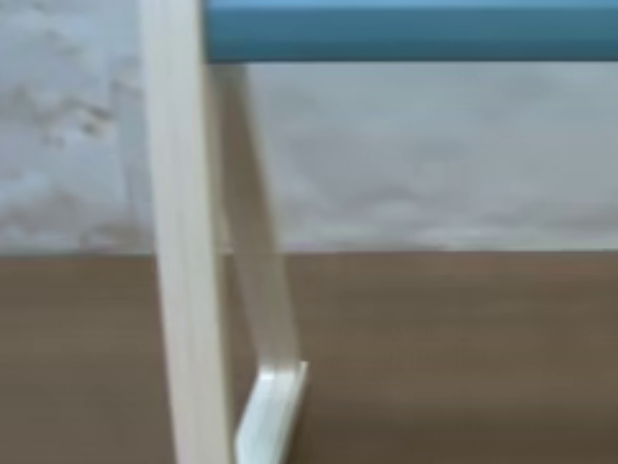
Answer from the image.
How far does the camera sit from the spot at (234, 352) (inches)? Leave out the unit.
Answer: 21.2
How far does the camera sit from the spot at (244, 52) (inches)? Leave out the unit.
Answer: 12.4
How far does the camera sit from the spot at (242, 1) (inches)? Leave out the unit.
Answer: 12.3
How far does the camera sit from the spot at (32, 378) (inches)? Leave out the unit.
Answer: 20.9
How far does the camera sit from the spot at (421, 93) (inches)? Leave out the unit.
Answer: 24.3
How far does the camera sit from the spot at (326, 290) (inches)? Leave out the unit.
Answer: 23.9
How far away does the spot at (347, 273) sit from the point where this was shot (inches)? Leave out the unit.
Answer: 24.8
